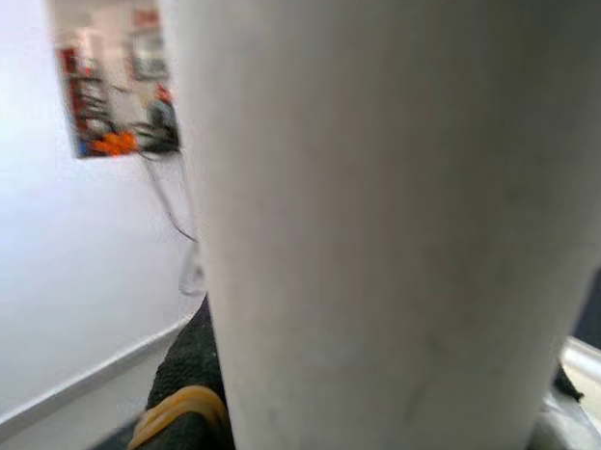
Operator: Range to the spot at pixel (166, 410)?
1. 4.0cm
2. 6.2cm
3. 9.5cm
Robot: 2.
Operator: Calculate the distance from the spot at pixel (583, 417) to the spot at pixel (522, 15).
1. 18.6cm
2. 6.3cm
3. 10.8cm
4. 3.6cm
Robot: 2.
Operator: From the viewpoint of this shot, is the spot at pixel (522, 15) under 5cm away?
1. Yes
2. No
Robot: 1.
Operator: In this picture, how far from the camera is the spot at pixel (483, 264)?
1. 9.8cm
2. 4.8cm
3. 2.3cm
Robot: 2.
